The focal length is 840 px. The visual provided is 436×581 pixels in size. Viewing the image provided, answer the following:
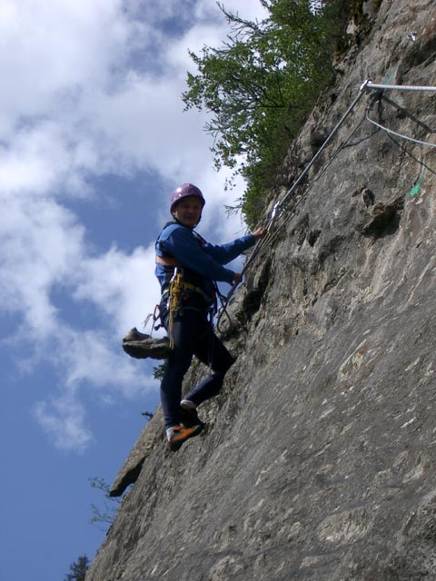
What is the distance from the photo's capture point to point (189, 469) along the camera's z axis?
7.22m

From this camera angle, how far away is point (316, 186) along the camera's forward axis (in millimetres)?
7688

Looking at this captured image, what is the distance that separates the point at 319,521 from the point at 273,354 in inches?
122

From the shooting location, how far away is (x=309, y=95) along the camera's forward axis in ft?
45.1

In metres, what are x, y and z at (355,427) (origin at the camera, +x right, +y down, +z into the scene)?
(0.72, 0.71, 4.38)

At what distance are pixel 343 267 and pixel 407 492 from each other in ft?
10.5

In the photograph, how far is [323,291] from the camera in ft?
21.9

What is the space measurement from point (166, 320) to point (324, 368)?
215 cm

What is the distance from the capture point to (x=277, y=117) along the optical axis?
49.7ft

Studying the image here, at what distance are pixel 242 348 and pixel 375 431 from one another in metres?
3.79

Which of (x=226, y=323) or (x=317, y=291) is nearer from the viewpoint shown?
(x=317, y=291)

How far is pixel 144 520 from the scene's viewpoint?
25.2 feet

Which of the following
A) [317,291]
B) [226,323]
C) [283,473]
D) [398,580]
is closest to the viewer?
[398,580]

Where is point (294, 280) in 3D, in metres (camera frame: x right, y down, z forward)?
(0.67, -0.08, 7.32)

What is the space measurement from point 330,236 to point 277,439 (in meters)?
2.19

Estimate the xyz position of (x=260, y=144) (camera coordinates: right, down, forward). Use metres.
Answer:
(0.78, -2.68, 15.44)

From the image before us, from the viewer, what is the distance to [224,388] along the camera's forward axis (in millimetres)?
7574

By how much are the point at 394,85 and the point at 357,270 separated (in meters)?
1.69

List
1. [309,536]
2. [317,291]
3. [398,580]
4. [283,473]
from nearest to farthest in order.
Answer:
[398,580]
[309,536]
[283,473]
[317,291]

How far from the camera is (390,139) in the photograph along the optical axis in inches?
265

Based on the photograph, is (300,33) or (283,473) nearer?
(283,473)

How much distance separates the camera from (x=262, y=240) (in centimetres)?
844

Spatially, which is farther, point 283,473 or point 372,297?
point 372,297
